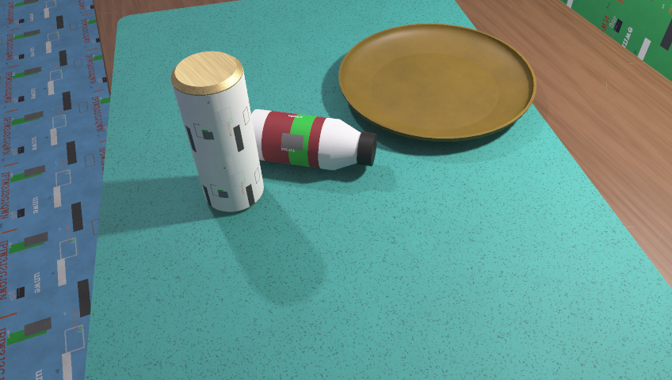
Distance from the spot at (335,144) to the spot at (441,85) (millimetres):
176 millimetres
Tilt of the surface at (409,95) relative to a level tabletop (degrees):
0°
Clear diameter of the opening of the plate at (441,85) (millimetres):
199 millimetres
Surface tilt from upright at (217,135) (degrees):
0°
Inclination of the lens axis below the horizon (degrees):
47°
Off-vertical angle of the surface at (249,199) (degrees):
0°
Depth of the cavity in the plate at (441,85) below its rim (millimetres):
18 millimetres
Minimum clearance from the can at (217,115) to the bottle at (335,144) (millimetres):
6 millimetres
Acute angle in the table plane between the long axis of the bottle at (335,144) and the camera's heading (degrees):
75°
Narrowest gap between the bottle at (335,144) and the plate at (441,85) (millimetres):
21 millimetres
